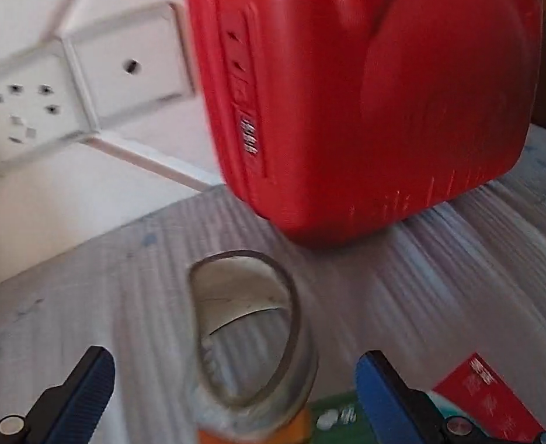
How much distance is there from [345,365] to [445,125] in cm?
15.3

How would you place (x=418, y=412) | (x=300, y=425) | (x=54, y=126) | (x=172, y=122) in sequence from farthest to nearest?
(x=172, y=122) → (x=54, y=126) → (x=300, y=425) → (x=418, y=412)

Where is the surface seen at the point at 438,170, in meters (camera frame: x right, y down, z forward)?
(0.115, -0.037, 0.229)

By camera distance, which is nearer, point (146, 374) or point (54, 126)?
point (146, 374)

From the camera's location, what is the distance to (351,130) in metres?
0.183

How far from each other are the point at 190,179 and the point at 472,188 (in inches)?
10.06

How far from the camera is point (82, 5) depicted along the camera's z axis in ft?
0.644

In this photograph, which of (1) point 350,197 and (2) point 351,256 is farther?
(2) point 351,256

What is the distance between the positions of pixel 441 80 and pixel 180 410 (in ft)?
0.768

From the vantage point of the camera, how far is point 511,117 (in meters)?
0.228

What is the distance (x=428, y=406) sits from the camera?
78 millimetres

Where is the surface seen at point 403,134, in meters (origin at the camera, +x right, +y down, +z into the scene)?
(0.075, -0.050, 0.192)

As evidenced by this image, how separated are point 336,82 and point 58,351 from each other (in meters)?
0.240

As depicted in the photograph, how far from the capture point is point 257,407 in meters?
0.123

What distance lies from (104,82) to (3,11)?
100mm

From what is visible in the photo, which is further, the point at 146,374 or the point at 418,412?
the point at 146,374

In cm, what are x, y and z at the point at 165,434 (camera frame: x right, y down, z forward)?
(-5.6, 11.4, 16.2)

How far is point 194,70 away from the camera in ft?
0.857

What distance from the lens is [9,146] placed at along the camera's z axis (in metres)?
0.211

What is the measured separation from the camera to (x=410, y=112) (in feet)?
0.600

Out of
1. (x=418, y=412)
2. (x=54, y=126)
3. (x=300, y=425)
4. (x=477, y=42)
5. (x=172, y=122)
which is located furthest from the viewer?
(x=172, y=122)

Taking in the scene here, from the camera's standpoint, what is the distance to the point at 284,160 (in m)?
0.195

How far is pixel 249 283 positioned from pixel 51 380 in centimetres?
14.8
